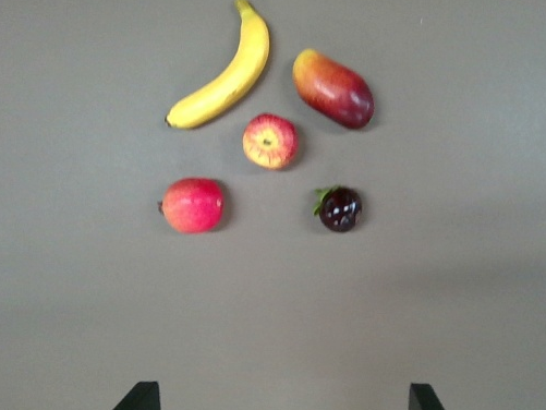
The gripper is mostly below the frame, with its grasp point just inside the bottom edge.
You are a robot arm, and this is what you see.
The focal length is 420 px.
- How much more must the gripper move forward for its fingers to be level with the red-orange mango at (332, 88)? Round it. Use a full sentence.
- The fingertips would come level with the red-orange mango at (332, 88) after a forward move of 37 cm.
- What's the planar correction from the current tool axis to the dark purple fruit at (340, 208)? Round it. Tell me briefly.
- It's 5 cm to the right and 8 cm up.
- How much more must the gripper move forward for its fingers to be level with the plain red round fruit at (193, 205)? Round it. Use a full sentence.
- The fingertips would come level with the plain red round fruit at (193, 205) after a forward move of 39 cm.
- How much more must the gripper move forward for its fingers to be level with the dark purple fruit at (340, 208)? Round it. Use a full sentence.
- The fingertips would come level with the dark purple fruit at (340, 208) after a forward move of 39 cm.
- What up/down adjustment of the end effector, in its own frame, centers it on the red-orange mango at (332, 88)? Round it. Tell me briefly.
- Move the gripper 22 cm up.
